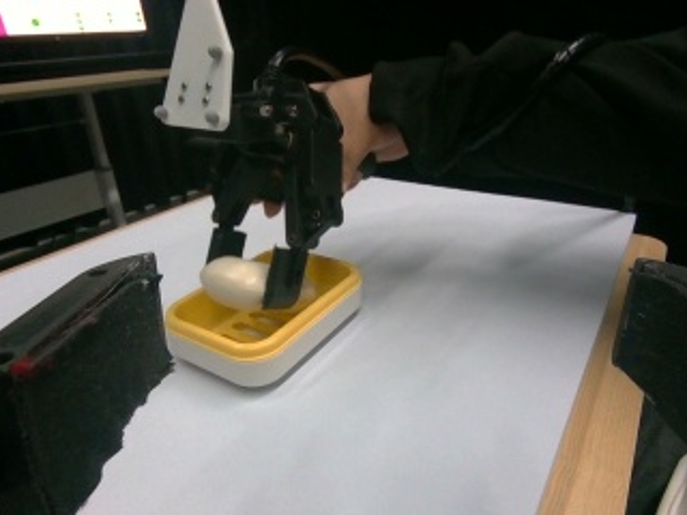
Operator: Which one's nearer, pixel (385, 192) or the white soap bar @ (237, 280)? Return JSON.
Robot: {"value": "white soap bar @ (237, 280)"}
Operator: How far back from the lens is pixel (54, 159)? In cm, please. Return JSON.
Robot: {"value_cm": 203.2}
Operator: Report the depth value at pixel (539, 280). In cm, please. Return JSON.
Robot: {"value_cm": 40.4}
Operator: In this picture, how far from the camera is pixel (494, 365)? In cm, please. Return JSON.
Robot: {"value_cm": 30.4}
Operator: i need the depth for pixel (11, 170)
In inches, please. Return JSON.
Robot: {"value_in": 75.9}
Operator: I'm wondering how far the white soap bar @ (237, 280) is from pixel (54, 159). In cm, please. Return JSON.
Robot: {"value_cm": 216.3}
